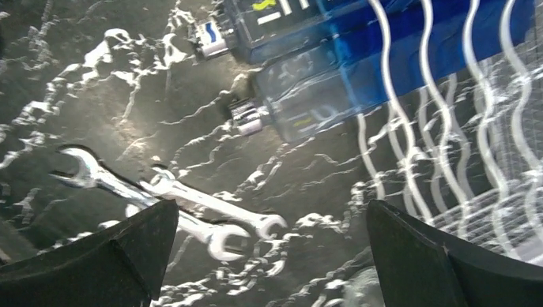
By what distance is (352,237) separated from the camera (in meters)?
0.443

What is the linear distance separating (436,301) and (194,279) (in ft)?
1.227

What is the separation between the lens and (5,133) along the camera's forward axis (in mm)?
331

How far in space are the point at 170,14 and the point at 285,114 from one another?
151 millimetres

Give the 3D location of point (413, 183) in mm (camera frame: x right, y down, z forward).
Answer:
(185, 39, 442)

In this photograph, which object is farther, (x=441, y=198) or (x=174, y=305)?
(x=441, y=198)

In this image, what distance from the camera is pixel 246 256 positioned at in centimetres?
41.6

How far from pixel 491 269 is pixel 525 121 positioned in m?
0.485

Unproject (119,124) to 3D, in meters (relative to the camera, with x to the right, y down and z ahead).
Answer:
(-0.154, -0.030, 0.350)

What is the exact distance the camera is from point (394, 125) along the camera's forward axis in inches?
16.32

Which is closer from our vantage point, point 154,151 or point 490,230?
point 154,151

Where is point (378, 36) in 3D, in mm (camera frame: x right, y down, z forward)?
(97, -105, 309)

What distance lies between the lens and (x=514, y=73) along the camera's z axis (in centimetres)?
42.6

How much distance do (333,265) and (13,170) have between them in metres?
0.379

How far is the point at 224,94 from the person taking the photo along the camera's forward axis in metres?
0.364

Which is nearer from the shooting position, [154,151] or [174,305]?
[154,151]

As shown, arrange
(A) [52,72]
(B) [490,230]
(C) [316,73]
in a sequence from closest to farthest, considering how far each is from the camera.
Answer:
(C) [316,73] → (A) [52,72] → (B) [490,230]

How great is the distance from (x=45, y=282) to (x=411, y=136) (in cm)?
42.2

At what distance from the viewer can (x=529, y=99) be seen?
0.440 metres

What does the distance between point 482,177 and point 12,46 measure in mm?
561

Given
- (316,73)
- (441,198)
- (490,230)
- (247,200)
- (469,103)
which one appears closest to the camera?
(316,73)

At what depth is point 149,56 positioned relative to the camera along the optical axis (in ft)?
1.116

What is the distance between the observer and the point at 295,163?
401mm
